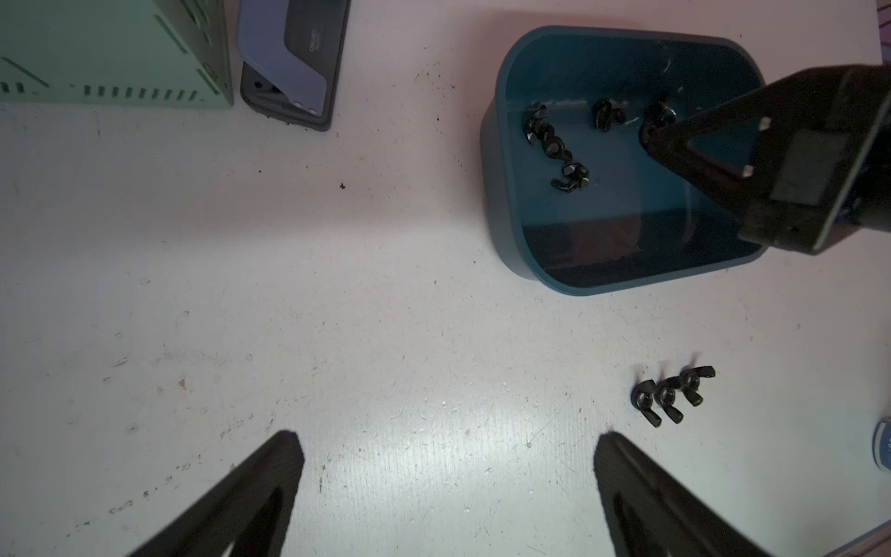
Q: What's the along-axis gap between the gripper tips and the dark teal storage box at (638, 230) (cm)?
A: 21.8
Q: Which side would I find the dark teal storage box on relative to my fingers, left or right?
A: right
